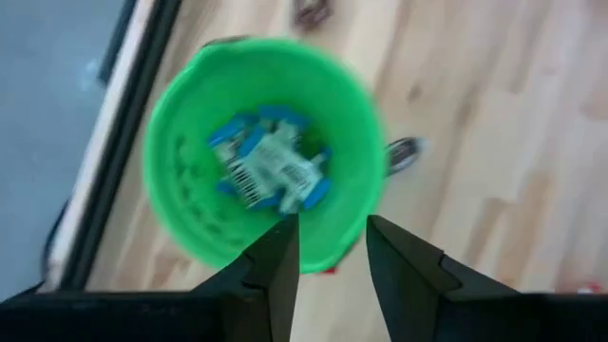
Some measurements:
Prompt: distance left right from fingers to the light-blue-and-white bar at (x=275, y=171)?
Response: It comes to 4.0 centimetres left.

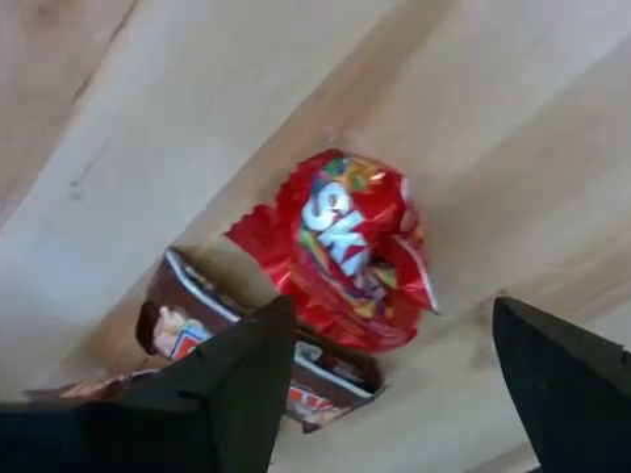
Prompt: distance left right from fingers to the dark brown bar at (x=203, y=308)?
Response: It comes to 6.0 centimetres left.

